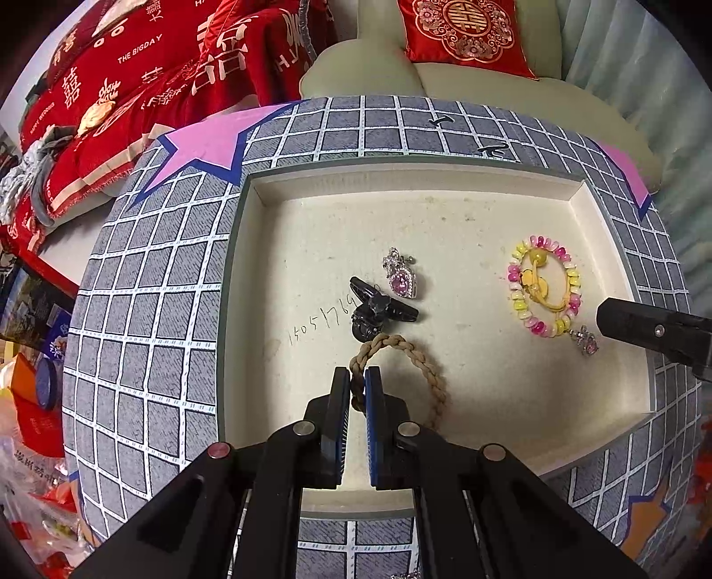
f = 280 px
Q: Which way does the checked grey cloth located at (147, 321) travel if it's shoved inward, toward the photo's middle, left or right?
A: right
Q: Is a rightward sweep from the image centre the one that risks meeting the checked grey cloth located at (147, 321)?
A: no
